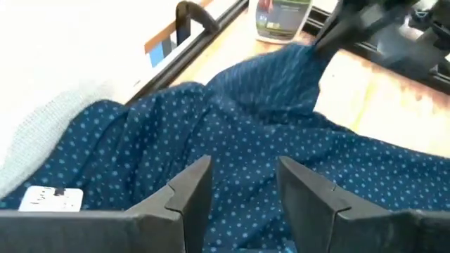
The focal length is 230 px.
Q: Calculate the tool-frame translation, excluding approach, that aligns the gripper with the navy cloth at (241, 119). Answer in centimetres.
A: Move 0.9 cm right and 4.0 cm down.
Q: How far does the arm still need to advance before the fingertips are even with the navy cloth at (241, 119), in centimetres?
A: About 20.2 cm along the axis.
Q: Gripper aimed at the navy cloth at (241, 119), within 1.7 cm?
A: no
